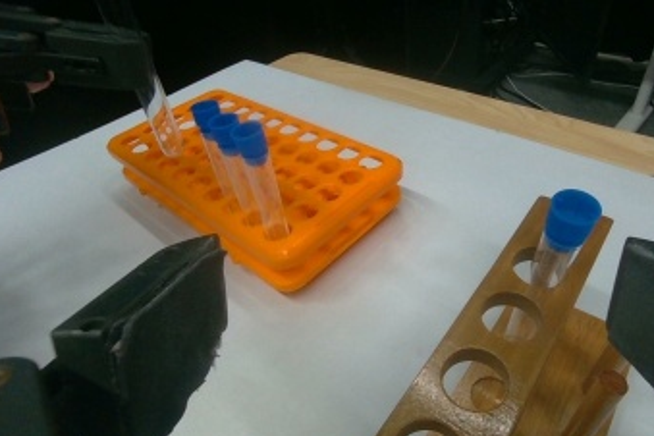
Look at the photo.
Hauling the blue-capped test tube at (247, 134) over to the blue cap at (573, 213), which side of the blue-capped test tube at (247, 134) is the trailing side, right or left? left
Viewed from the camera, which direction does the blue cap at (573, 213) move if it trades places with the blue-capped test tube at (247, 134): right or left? left
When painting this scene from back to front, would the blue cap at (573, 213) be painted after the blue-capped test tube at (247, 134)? yes
